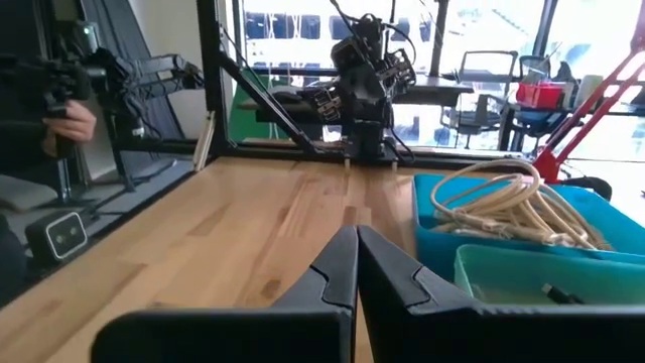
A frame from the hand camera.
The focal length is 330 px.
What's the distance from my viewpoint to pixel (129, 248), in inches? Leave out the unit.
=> 16.5
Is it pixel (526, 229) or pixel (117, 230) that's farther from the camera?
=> pixel (117, 230)
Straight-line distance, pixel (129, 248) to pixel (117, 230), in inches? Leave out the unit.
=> 2.4
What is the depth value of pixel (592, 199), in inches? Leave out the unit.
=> 17.9
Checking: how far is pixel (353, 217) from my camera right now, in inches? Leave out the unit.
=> 20.2
